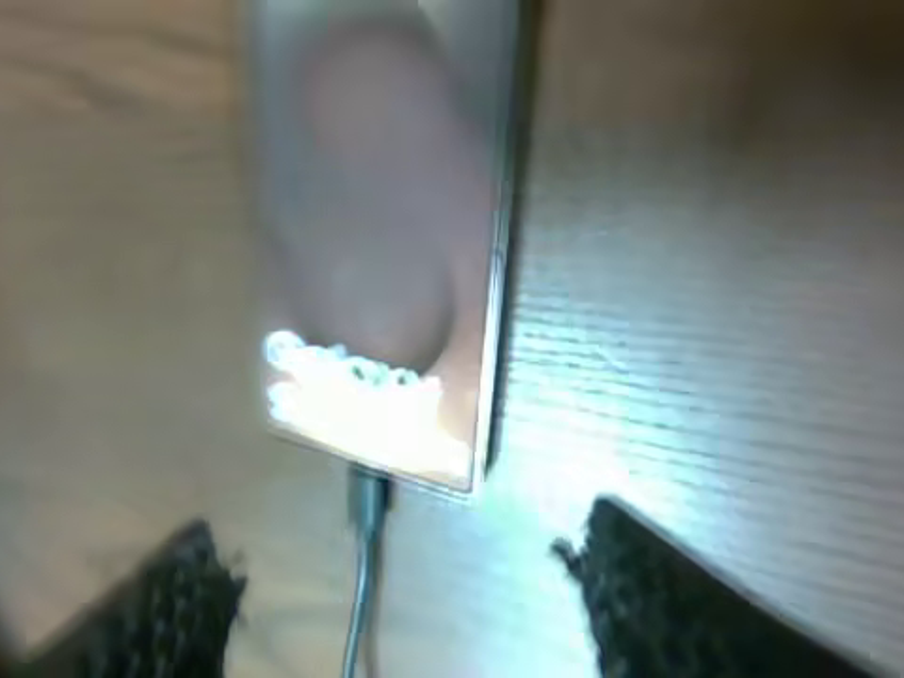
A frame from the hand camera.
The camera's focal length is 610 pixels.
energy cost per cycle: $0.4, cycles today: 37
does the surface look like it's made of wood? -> yes, it has a visible wood grain.
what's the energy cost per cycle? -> the energy cost is $0.4 per cycle.
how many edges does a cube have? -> a cube has 12 edges.
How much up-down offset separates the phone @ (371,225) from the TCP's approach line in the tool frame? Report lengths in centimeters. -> Up 2.8 centimeters
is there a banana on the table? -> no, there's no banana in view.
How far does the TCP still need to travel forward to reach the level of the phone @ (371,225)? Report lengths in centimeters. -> 10.0 centimeters
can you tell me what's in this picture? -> a blurry view of a shiny, phone-like device with a cable plugged into its end, lying on a wooden surface, with two dark gripper fingers at the bottom.
